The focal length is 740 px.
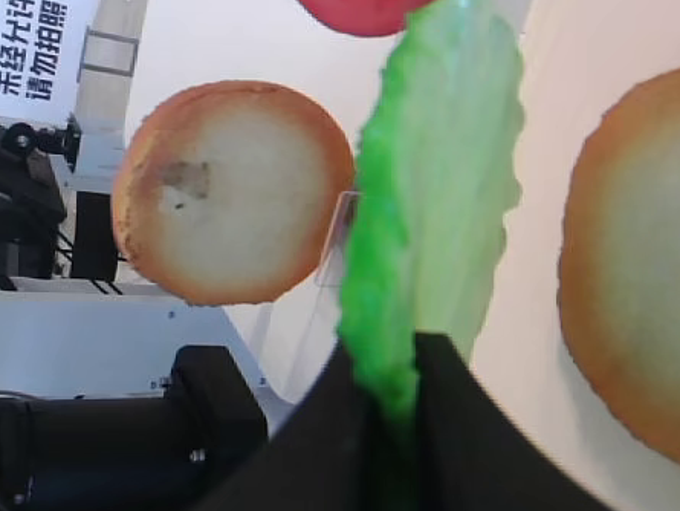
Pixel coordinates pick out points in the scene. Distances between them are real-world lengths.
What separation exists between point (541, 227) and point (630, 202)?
54mm

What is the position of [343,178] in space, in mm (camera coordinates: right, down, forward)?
(1, -32, 308)

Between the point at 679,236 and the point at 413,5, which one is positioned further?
the point at 413,5

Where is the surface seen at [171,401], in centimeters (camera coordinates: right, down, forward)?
(-9.9, 8.6, 45.5)

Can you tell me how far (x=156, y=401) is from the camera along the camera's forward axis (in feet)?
1.480

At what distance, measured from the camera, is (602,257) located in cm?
18.7

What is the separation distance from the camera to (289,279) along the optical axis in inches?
12.53

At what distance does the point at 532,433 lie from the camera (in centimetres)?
23.3

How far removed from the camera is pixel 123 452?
0.409 m

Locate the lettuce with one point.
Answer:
(437, 178)

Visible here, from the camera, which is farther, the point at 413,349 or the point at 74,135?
the point at 74,135

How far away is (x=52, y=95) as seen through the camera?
255.5 cm

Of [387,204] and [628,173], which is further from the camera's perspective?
[628,173]

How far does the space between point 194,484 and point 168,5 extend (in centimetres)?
36.5

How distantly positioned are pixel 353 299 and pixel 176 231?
0.193m

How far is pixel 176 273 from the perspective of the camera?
0.296 meters

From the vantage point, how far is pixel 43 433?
39.9 cm

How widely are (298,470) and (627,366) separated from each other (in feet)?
0.415
